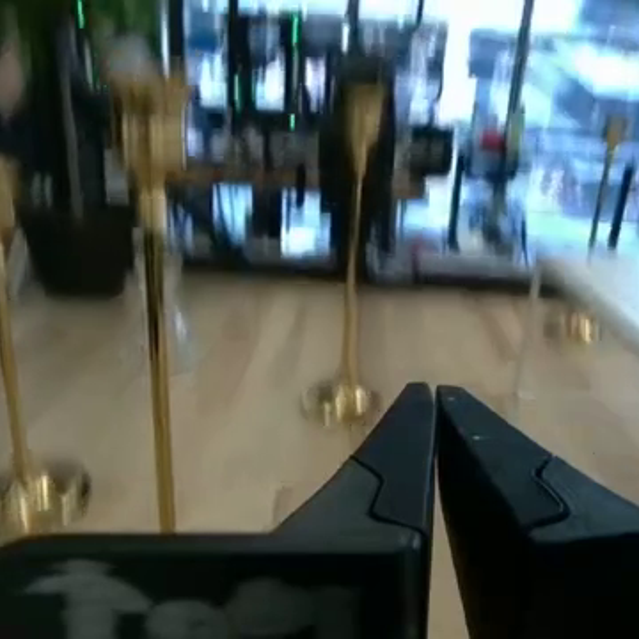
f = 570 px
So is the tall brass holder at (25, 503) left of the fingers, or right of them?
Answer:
Confirmed: left.
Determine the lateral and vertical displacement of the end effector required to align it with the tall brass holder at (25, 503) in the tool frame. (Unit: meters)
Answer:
Move the gripper 0.214 m to the left and 0.150 m down.
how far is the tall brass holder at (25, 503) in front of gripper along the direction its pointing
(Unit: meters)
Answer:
Approximately 0.162 m.
